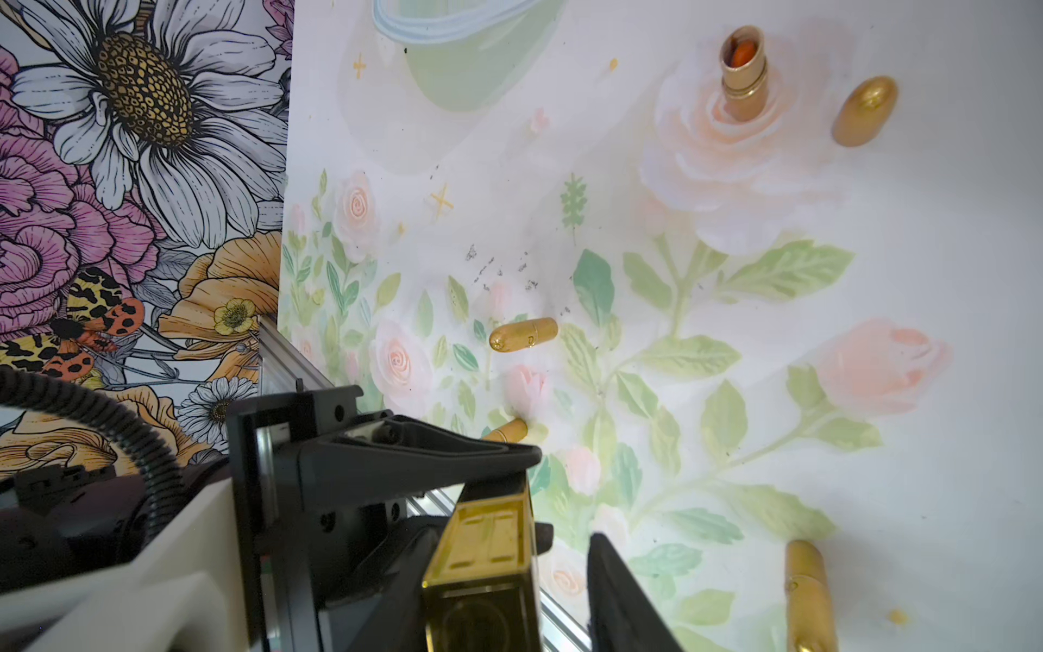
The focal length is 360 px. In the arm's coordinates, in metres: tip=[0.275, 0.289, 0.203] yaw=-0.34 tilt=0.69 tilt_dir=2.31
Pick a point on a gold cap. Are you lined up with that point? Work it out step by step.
Gold cap: at (479, 541)
Going straight down, the gripper lands at: (681, 383)
Error right in the image ≈ -0.003 m
Error up in the image ≈ 0.008 m (measured parallel to the ground, though from here the point appears below the landing spot)
Image right, in the arm's axes = (cos(yaw), sin(yaw)) = (cos(-0.34), sin(-0.34)) = (0.943, -0.333)
Image up, in the arm's axes = (-sin(yaw), cos(yaw)) = (0.333, 0.943)
Move = error right · image right + error up · image up = -0.003 · (0.943, -0.333) + 0.008 · (0.333, 0.943) = (0.000, 0.009) m
Goal = tip + move = (0.275, 0.289) + (0.000, 0.009) = (0.275, 0.298) m
Distance to move = √(0.000² + 0.009²) = 0.009 m
Lined up (within 0.02 m)? 0.009 < 0.02, so yes
